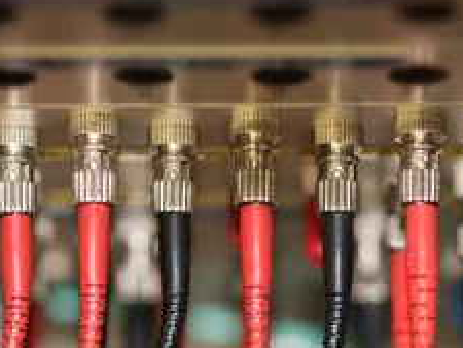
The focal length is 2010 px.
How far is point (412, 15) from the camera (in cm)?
33.1
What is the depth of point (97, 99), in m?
0.364
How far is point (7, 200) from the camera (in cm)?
37.4
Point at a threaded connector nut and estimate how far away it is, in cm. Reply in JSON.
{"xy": [13, 161], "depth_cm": 37.6}
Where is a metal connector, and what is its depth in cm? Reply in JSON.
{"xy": [171, 159], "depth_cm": 37.6}
